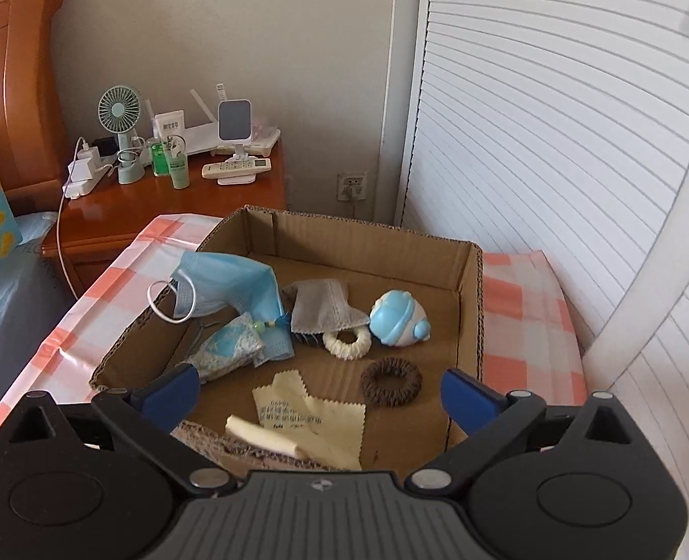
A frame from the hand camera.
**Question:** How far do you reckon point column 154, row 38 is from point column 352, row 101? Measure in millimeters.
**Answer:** 532

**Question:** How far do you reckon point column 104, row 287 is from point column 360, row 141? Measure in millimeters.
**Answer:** 782

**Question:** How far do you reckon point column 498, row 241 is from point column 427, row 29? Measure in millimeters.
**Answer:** 535

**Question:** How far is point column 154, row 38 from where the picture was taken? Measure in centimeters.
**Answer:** 67.7

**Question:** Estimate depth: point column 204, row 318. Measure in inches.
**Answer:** 13.3

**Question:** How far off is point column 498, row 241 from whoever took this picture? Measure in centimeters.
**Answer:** 59.7

